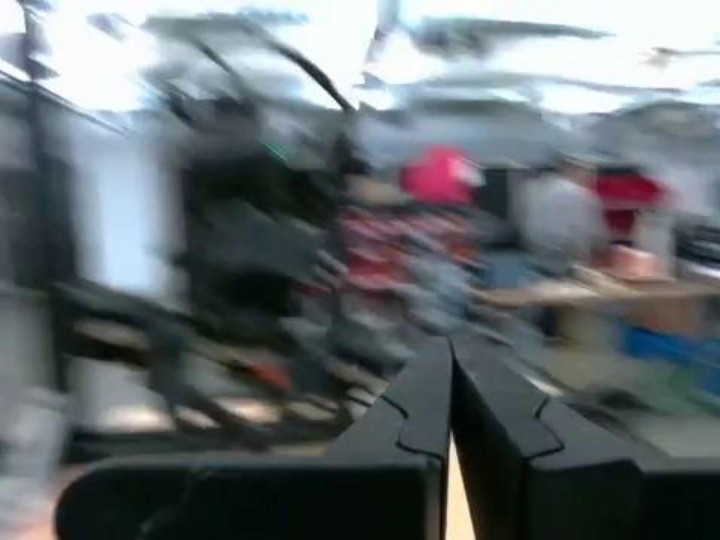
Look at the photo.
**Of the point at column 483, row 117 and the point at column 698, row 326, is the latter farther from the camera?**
No

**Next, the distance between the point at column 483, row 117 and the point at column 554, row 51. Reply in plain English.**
Somewhere around 2.6 ft.

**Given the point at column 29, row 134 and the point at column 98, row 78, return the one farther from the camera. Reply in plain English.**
It would be the point at column 98, row 78.

